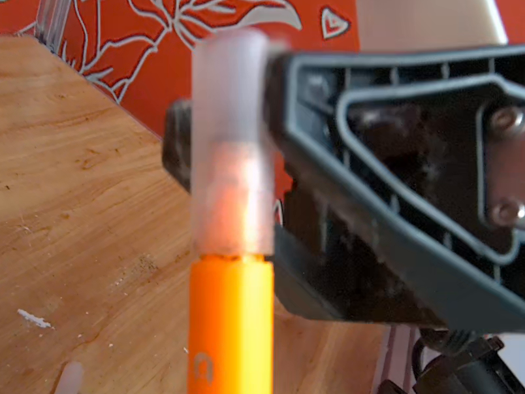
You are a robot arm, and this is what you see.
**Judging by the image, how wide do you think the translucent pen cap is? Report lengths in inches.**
0.5

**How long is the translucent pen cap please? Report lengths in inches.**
1.4

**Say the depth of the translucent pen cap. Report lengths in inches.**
2.8

